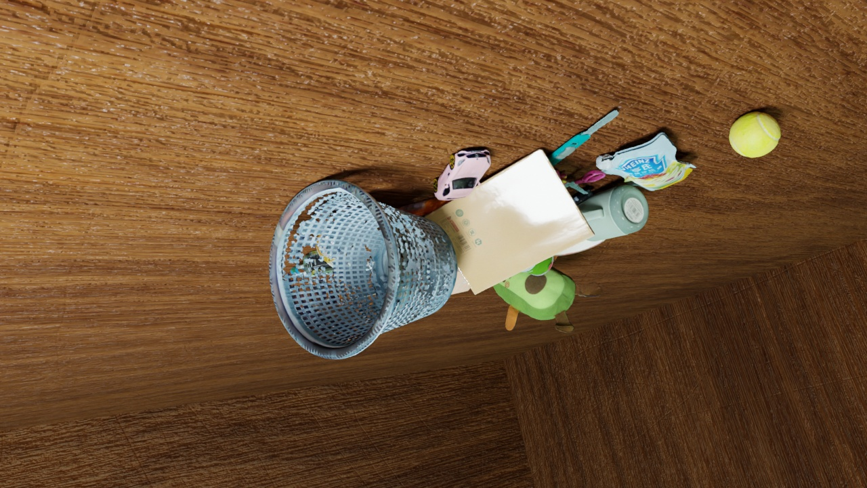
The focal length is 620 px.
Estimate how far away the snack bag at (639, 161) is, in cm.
96.4
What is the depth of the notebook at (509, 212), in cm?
90.9
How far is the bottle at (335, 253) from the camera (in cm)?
98.9
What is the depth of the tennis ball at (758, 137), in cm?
89.7
